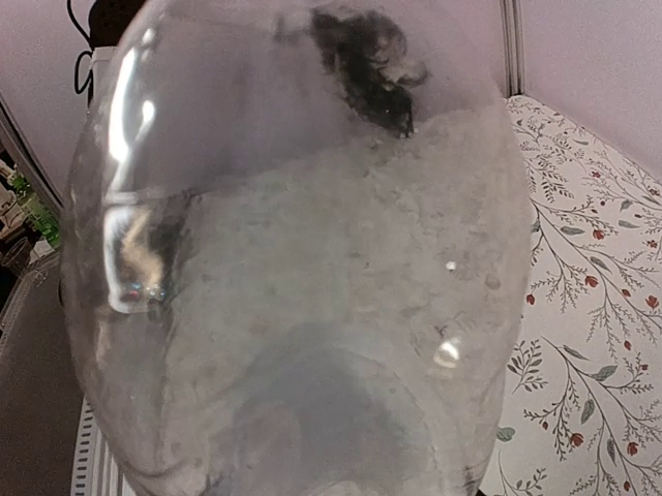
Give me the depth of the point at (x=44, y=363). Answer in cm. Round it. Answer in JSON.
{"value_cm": 42}
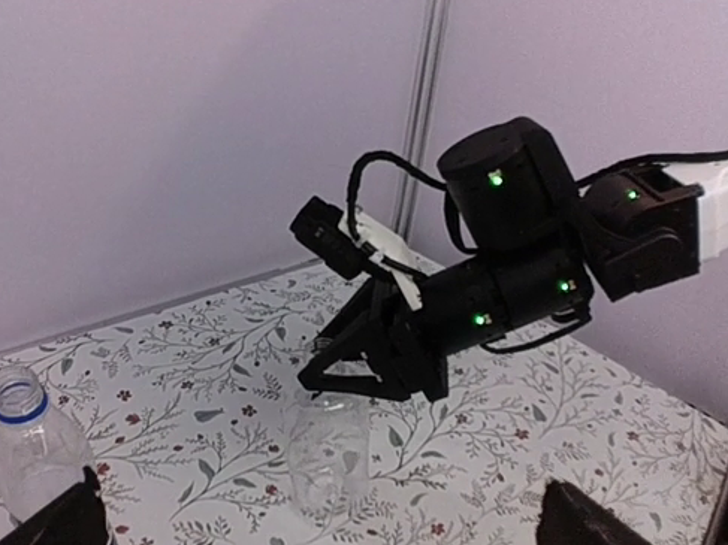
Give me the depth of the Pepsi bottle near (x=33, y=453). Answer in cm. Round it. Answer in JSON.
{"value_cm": 20}
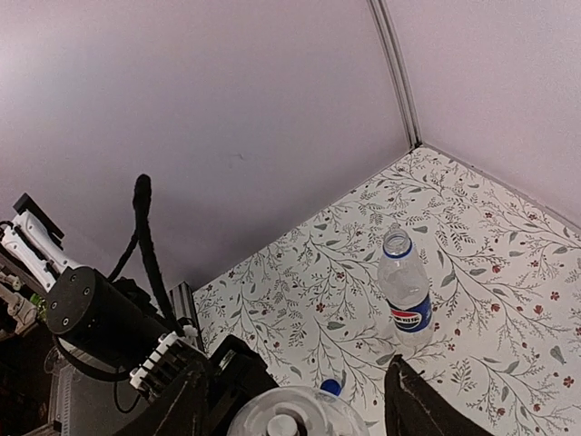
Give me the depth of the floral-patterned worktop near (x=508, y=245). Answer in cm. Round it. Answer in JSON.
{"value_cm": 46}
